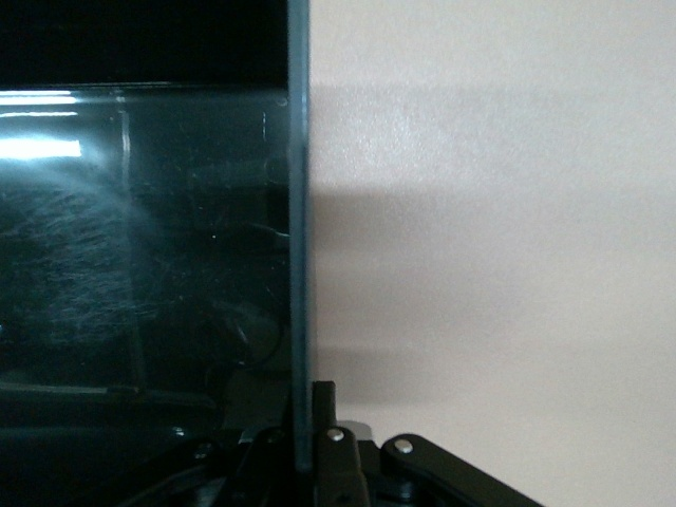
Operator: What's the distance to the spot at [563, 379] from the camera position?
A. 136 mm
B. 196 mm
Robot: B
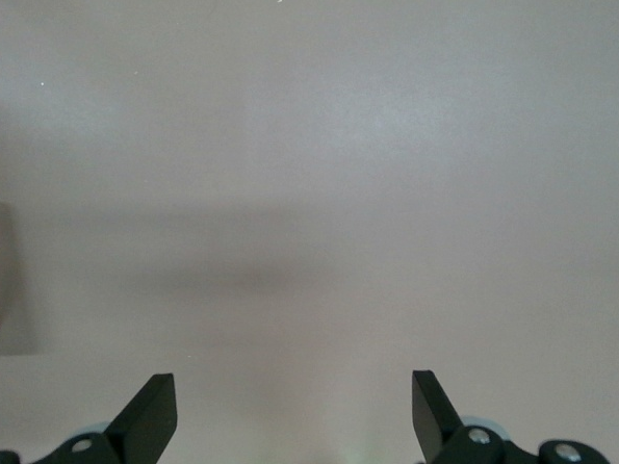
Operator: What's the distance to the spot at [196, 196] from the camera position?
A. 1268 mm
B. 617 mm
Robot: B
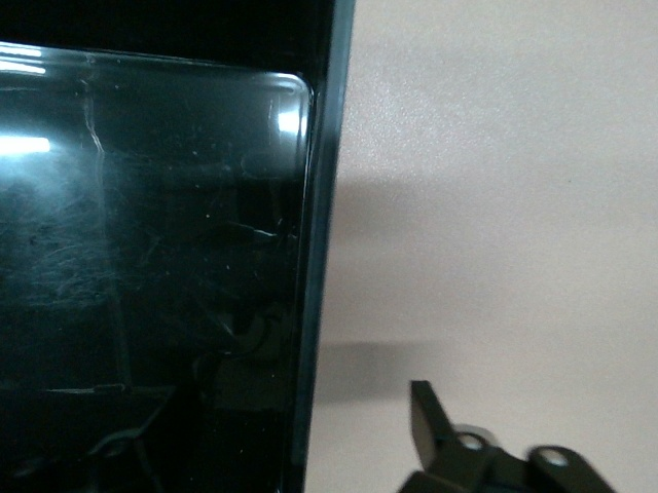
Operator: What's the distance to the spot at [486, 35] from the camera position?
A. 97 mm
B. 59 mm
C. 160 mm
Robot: C
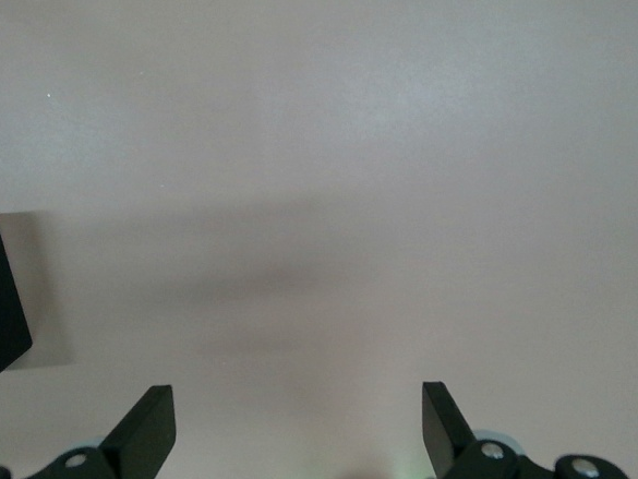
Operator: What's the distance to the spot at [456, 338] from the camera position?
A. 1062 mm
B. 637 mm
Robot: B
